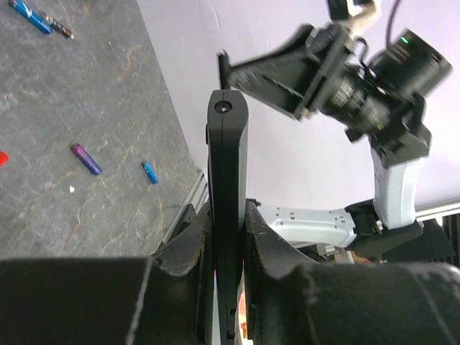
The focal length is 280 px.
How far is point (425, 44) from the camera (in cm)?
29.1
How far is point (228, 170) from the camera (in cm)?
9.2
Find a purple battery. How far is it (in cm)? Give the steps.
Location: (77, 149)
Endpoints: (74, 145), (99, 174)
Size in pixels = √((99 − 74)² + (174 − 145)²) = 38 px
Actual size ≈ 4.3 cm
Distance from the camera = focal length × actual size / size in pixels = 280 × 4.3 / 38 = 31.7 cm
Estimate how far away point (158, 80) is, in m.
0.654
